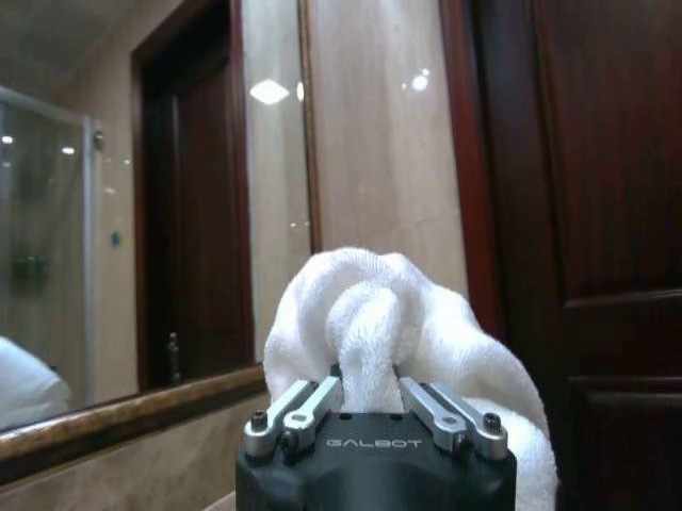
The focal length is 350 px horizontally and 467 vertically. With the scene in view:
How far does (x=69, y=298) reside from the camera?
1.850 m

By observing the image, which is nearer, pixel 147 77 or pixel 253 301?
pixel 253 301

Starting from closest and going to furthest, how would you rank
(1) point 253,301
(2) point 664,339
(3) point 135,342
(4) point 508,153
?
(2) point 664,339 → (4) point 508,153 → (1) point 253,301 → (3) point 135,342

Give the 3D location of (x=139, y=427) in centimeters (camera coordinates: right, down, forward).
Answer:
(-32.2, 19.6, 53.7)

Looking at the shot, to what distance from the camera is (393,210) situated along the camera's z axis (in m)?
0.982

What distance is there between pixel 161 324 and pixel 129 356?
0.177 meters

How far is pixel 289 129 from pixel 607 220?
0.945 m

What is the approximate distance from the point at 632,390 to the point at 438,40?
0.791 meters

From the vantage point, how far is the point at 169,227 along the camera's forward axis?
1646mm

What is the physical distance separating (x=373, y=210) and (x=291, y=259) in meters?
0.320

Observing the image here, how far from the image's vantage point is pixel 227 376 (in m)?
0.674

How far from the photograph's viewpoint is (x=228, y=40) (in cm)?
147.8

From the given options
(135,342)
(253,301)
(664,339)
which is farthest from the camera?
(135,342)

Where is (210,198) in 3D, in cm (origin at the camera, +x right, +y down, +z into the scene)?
(-58.5, -20.1, 149.8)

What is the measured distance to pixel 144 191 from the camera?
1.650 meters

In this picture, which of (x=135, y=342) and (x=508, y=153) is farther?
(x=135, y=342)

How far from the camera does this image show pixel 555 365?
842 mm

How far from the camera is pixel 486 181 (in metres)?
0.867

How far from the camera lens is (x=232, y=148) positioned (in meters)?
1.348

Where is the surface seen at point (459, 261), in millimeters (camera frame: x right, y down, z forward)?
(290, 2, 878)

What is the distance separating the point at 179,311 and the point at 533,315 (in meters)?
1.430

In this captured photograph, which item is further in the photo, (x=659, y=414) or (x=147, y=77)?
(x=147, y=77)

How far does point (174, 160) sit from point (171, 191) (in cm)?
11.2
